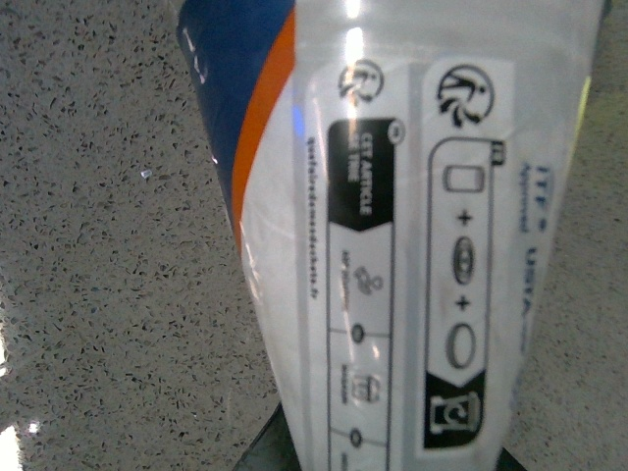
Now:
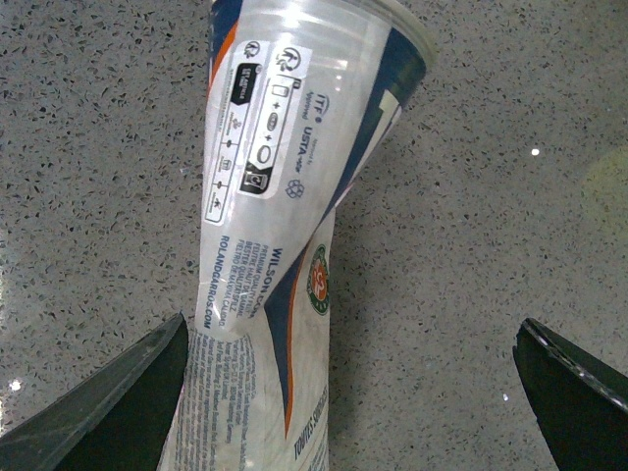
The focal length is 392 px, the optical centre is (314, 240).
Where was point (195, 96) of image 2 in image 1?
[147, 97]
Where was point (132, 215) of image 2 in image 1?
[98, 225]
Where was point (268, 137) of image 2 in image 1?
moved
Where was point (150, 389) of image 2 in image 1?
on the gripper
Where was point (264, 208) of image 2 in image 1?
moved
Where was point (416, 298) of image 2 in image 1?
hidden
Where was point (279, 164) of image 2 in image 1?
moved
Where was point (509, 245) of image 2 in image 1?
hidden
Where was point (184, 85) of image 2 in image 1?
[135, 87]
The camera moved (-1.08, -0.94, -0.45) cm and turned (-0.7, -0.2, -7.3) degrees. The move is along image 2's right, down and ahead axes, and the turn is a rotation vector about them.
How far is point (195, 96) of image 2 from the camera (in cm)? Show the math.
In image 1: (147, 97)
Lens distortion: small
With the camera's turn undone = (147, 97) rotated by (0.7, 0.2, 7.3) degrees = (168, 72)
Parallax in x = 168 - 195 = -27 px
Pixels from centre = 168 - 314 = -146 px
Depth = (focal length × move right - pixels from centre × move ahead) / parallax = (392 × (-1.08) - (-146) × (-0.45)) / (-27) = (-423.36 - 65.7) / (-27) = -489.06 / (-27) = 18.1 cm
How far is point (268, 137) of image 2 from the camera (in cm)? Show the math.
In image 1: it moved, so can't triangulate
Depth by eye ≈ 8.5 cm
